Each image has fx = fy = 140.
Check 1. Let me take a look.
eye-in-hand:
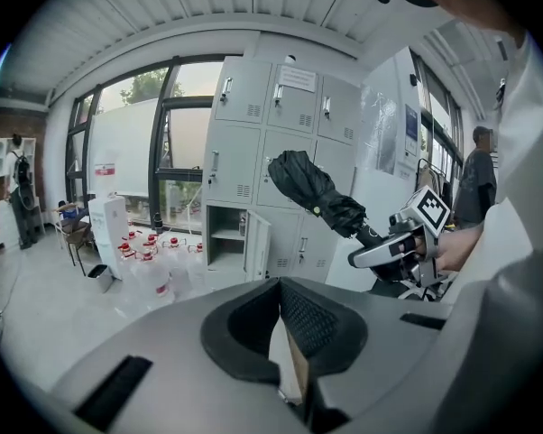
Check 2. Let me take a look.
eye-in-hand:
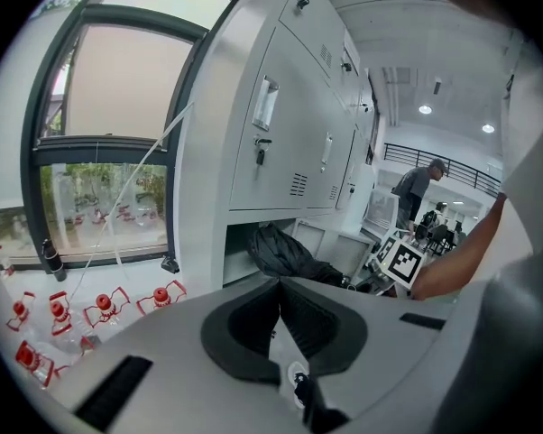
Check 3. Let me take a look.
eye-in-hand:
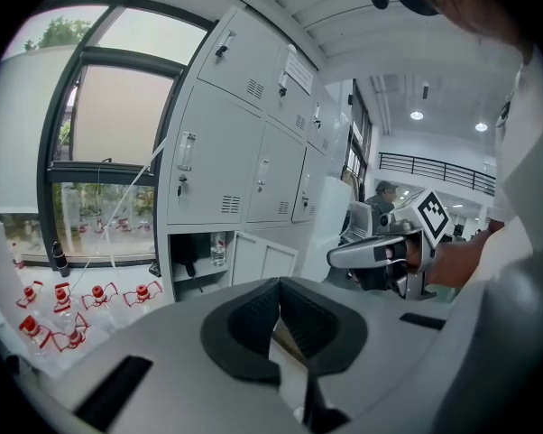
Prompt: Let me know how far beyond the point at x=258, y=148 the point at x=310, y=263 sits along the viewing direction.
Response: About 0.548 m.

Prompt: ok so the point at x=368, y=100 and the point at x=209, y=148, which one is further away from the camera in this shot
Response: The point at x=368, y=100.

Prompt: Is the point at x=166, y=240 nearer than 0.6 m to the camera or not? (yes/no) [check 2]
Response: No.

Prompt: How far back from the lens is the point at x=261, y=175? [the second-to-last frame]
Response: About 0.281 m.

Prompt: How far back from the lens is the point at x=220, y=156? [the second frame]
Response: About 0.213 m.

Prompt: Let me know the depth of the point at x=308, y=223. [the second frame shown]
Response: About 0.433 m.

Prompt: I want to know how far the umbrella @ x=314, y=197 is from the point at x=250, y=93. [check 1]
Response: About 0.778 m.

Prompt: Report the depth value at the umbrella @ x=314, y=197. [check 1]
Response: About 0.237 m.

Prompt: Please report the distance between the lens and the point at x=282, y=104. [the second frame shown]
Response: About 0.244 m.

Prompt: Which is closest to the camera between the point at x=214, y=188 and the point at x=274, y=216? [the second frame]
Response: The point at x=214, y=188.

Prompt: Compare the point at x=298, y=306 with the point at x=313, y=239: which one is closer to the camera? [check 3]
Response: The point at x=298, y=306.

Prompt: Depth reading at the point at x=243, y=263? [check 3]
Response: About 0.554 m.

